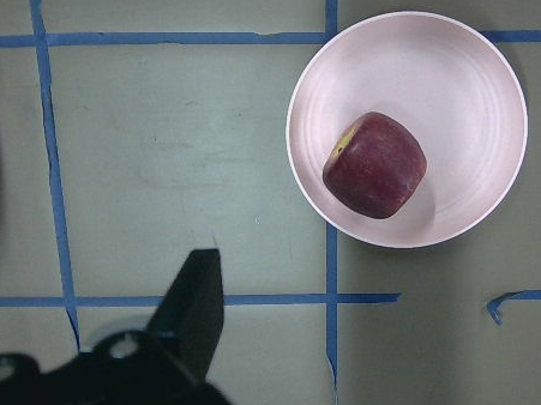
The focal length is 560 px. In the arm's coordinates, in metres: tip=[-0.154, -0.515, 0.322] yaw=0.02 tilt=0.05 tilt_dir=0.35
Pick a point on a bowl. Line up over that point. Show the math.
Bowl: pixel (420, 68)
Where the gripper would land: (353, 101)
Offset right in the picture ≈ 0.057 m
Offset up in the picture ≈ 0.027 m
Picture right, in the arm's axes = (cos(yaw), sin(yaw)) = (cos(0.02), sin(0.02)) = (1.000, 0.020)
Picture up, in the arm's axes = (-sin(yaw), cos(yaw)) = (-0.020, 1.000)
Move = offset right · picture right + offset up · picture up = 0.057 · (1.000, 0.020) + 0.027 · (-0.020, 1.000) = (0.056, 0.028) m
Target = tip + move = (-0.154, -0.515) + (0.056, 0.028) = (-0.098, -0.487) m
Length of the move = √(0.056² + 0.028²) = 0.063 m
Already lined up (within 0.02 m)? 0.063 ≥ 0.02, so no
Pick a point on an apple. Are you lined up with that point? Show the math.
Apple: pixel (376, 167)
Where the gripper would land: (353, 101)
Offset right in the picture ≈ 0.013 m
Offset up in the picture ≈ -0.037 m
Picture right, in the arm's axes = (cos(yaw), sin(yaw)) = (cos(0.02), sin(0.02)) = (1.000, 0.020)
Picture up, in the arm's axes = (-sin(yaw), cos(yaw)) = (-0.020, 1.000)
Move = offset right · picture right + offset up · picture up = 0.013 · (1.000, 0.020) + (-0.037) · (-0.020, 1.000) = (0.014, -0.037) m
Target = tip + move = (-0.154, -0.515) + (0.014, -0.037) = (-0.140, -0.552) m
Length of the move = √(0.014² + (-0.037)²) = 0.040 m
Lined up (within 0.02 m)? 0.040 ≥ 0.02, so no
